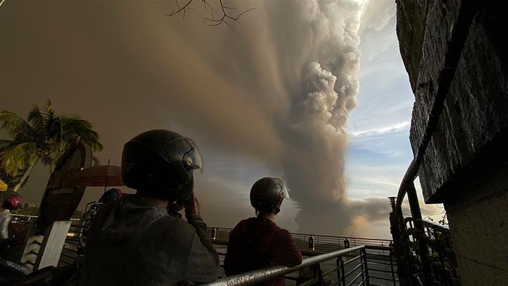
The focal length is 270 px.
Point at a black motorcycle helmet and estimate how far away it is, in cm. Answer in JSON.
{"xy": [161, 164], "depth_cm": 95.1}
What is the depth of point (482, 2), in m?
0.418
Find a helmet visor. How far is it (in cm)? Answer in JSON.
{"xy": [194, 156], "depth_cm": 107.7}
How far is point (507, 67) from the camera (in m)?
0.392
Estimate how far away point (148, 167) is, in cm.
94.1
